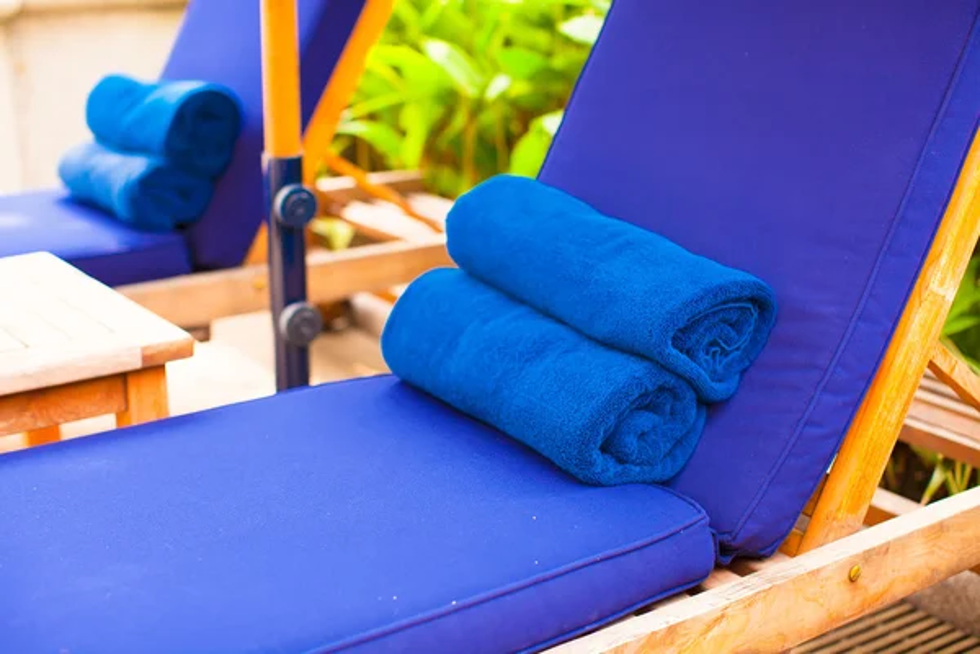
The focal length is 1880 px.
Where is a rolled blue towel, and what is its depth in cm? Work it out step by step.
Pixel: (613, 280)
Endpoints: (453, 208), (760, 349)
Apparent size = sqrt((760 - 453)^2 + (349 - 208)^2) = 338 px
Actual size ≈ 33.0 cm
Depth = focal length * actual size / apparent size = 1880 * 33.0 / 338 = 183.6 cm
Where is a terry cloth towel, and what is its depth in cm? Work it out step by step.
Pixel: (541, 383)
Endpoints: (394, 311), (691, 452)
Apparent size = sqrt((691 - 394)^2 + (452 - 311)^2) = 329 px
Actual size ≈ 32.0 cm
Depth = focal length * actual size / apparent size = 1880 * 32.0 / 329 = 182.9 cm
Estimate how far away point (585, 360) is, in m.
1.809
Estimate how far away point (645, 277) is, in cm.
180.9
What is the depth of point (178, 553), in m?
1.657
